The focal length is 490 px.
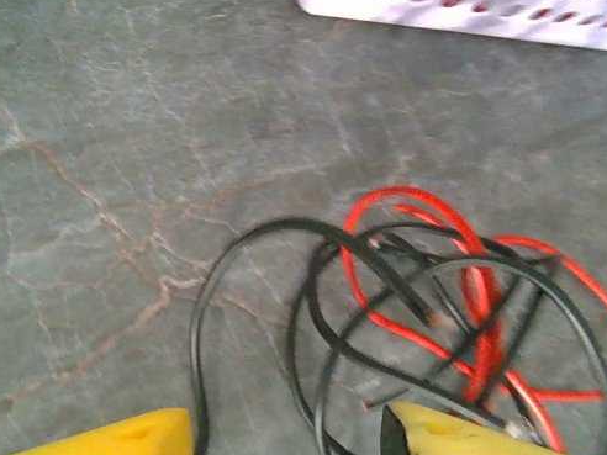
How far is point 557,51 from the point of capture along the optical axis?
250 millimetres

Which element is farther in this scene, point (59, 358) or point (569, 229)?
point (569, 229)

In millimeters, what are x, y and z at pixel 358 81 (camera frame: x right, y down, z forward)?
(22, -59, 201)

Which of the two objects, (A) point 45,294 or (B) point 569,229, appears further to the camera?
(B) point 569,229

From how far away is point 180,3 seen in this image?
0.600 feet

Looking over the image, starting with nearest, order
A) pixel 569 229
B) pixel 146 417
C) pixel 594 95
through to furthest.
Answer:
pixel 146 417 → pixel 569 229 → pixel 594 95

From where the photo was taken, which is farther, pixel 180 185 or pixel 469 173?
pixel 469 173

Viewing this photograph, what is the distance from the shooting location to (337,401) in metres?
0.161

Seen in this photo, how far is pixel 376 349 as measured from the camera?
172 mm

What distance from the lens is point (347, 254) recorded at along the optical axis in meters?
0.175

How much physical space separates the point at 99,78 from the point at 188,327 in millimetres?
90

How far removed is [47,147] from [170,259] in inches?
2.09

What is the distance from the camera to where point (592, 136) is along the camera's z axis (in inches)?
9.52

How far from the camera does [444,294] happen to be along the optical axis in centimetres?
18.4

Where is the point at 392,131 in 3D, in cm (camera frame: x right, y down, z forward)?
(3.6, -3.9, 20.1)

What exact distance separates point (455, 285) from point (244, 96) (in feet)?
0.353

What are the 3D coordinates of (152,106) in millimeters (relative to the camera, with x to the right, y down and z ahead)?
(-52, -42, 167)

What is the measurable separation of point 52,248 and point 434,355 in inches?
5.35

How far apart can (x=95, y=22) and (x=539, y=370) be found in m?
0.211

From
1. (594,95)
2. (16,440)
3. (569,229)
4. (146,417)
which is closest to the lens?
(146,417)

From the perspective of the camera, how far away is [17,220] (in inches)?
5.60

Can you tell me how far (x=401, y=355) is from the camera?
0.174m

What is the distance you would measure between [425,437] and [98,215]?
0.119 meters
